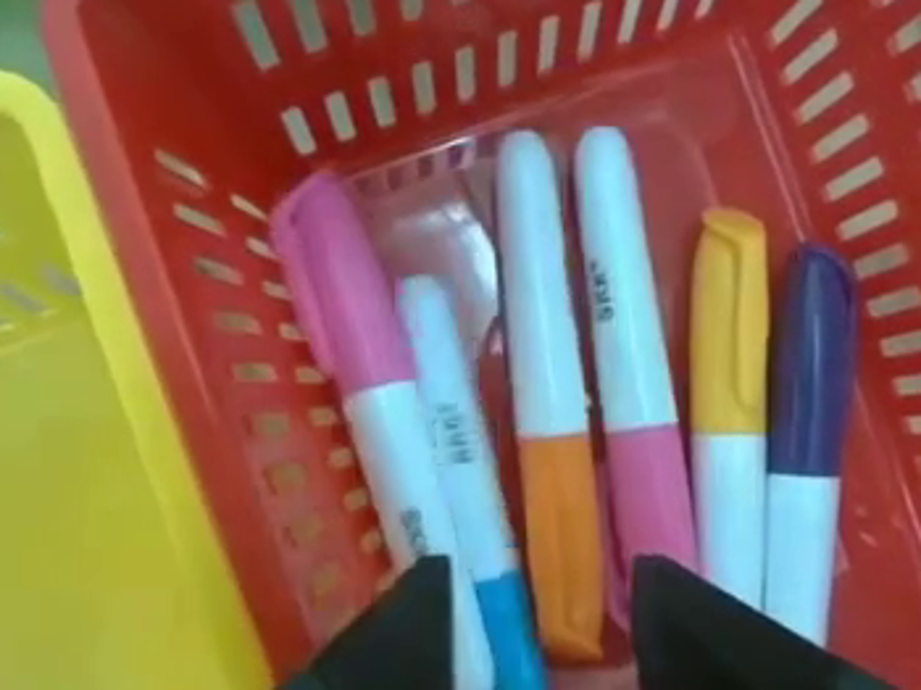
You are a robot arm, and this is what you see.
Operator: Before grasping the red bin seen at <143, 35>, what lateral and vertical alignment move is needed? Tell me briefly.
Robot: Go 48 millimeters to the left and 65 millimeters up.
